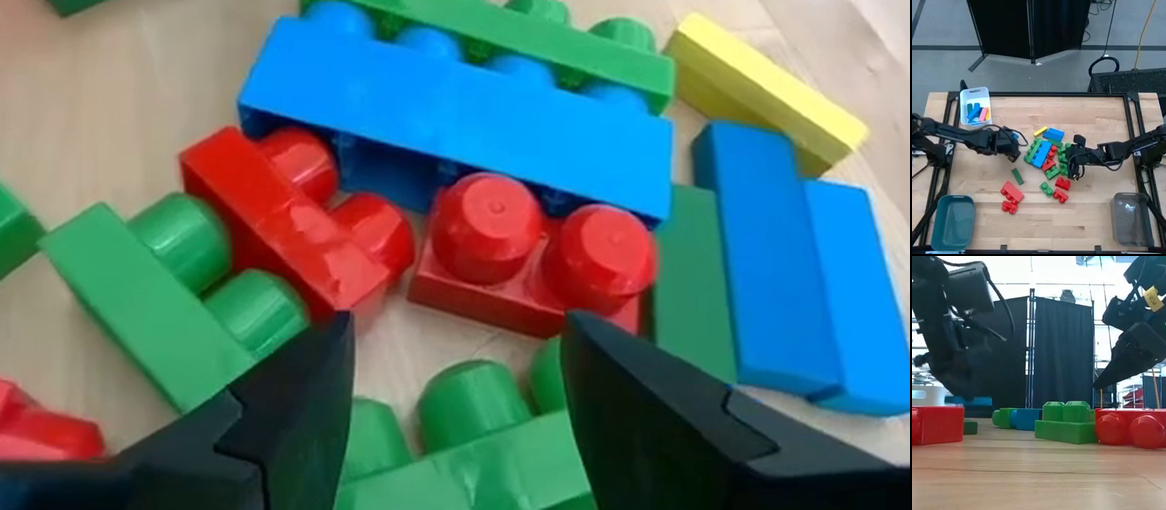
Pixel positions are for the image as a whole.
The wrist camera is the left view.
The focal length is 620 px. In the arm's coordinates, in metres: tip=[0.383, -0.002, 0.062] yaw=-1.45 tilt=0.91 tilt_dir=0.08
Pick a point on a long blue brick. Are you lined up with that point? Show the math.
Long blue brick: at (456, 108)
Going straight down, the gripper lands at: (433, 411)
Error right in the picture ≈ 0.006 m
Error up in the picture ≈ 0.085 m
Picture right, in the arm's axes = (cos(yaw), sin(yaw)) = (cos(-1.45), sin(-1.45)) = (0.121, -0.993)
Picture up, in the arm's axes = (-sin(yaw), cos(yaw)) = (0.993, 0.121)
Move = error right × picture right + error up × picture up = 0.006 × (0.121, -0.993) + 0.085 × (0.993, 0.121) = (0.085, 0.004) m
New position = tip + move = (0.383, -0.002) + (0.085, 0.004) = (0.468, 0.002) m
Distance to move = √(0.085² + 0.004²) = 0.085 m
Lined up (within 0.02 m)? 0.085 ≥ 0.02, so no
